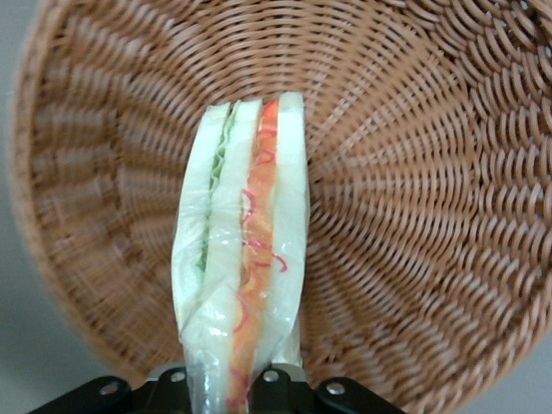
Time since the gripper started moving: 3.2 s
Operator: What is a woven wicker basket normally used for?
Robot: It is normally used for holding or carrying things.
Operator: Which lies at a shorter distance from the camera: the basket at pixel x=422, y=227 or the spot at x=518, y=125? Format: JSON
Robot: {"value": "spot at x=518, y=125"}
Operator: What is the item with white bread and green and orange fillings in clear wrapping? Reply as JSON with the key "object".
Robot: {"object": "sandwich"}
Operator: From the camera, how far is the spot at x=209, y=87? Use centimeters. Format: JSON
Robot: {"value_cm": 22.2}
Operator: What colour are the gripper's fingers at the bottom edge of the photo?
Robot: Black
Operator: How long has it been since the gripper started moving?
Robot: It has been 3.2 s since the gripper started moving.
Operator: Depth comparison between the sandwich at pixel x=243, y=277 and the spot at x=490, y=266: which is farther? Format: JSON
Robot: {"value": "spot at x=490, y=266"}
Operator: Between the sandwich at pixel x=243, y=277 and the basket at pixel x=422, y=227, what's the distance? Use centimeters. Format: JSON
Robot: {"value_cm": 13.2}
